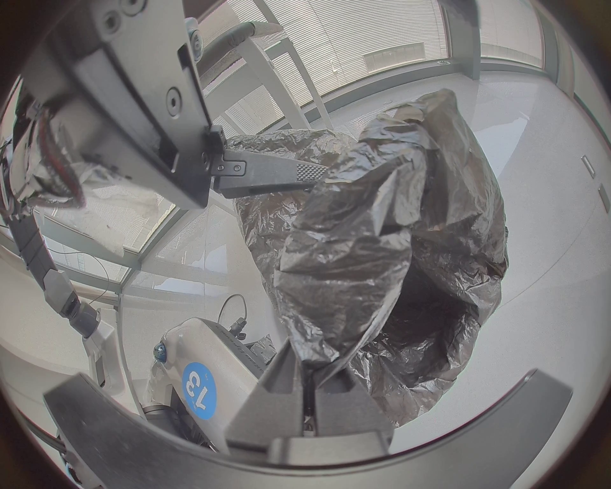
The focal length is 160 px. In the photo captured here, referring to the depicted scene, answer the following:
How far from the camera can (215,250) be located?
0.669 metres

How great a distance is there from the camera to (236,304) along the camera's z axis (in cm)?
52.5

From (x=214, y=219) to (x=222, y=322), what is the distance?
1.607 ft

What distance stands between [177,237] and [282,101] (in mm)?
1076

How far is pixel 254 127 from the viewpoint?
2.199 ft

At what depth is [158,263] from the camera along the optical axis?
95.2 cm

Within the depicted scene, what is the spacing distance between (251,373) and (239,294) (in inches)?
14.16

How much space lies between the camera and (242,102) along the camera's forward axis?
55.1cm

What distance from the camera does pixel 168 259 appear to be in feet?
2.896

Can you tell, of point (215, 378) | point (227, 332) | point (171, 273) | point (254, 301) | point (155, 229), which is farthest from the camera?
point (155, 229)

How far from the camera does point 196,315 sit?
0.621 m

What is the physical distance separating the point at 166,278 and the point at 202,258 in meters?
0.439

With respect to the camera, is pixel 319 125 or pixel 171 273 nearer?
pixel 319 125

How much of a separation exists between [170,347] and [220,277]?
0.377 metres

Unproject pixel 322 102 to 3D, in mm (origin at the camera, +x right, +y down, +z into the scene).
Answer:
(65, -519, 480)

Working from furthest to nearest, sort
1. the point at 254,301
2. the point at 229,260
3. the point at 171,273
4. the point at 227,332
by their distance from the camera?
the point at 171,273
the point at 229,260
the point at 254,301
the point at 227,332

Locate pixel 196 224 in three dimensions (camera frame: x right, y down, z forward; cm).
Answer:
(-61.1, -11.4, 82.2)

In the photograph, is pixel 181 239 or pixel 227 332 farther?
pixel 181 239

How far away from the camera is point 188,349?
226mm

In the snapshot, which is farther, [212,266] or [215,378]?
[212,266]

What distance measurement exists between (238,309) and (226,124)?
0.785 m

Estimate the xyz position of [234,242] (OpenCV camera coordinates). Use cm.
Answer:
(-28.0, -1.2, 62.2)

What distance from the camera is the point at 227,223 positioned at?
685mm
